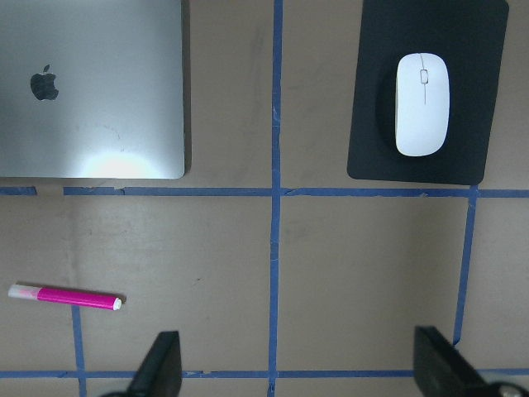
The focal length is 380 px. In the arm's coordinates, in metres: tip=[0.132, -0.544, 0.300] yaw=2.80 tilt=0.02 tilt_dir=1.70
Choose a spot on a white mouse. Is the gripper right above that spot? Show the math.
White mouse: pixel (423, 88)
Spot straight below the gripper: (274, 218)
Gap right in the image ≈ 0.162 m
Gap up in the image ≈ 0.146 m
Image right, in the arm's axes = (cos(yaw), sin(yaw)) = (cos(2.80), sin(2.80)) = (-0.942, 0.335)
Image up, in the arm's axes = (-sin(yaw), cos(yaw)) = (-0.335, -0.942)
Move = gap right × image right + gap up × image up = 0.162 × (-0.942, 0.335) + 0.146 × (-0.335, -0.942) = (-0.202, -0.083) m
New position = tip + move = (0.132, -0.544) + (-0.202, -0.083) = (-0.070, -0.627) m
Length of the move = √((-0.202)² + (-0.083)²) = 0.218 m
Lined up (within 0.02 m)? 0.218 ≥ 0.02, so no
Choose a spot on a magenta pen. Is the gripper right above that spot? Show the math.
Magenta pen: pixel (55, 295)
Spot straight below the gripper: (274, 218)
Gap right in the image ≈ -0.266 m
Gap up in the image ≈ -0.090 m
Image right, in the arm's axes = (cos(yaw), sin(yaw)) = (cos(2.80), sin(2.80)) = (-0.942, 0.335)
Image up, in the arm's axes = (-sin(yaw), cos(yaw)) = (-0.335, -0.942)
Move = gap right × image right + gap up × image up = -0.266 × (-0.942, 0.335) + (-0.090) × (-0.335, -0.942) = (0.281, -0.004) m
New position = tip + move = (0.132, -0.544) + (0.281, -0.004) = (0.413, -0.548) m
Length of the move = √(0.281² + (-0.004)²) = 0.281 m
Lined up (within 0.02 m)? 0.281 ≥ 0.02, so no
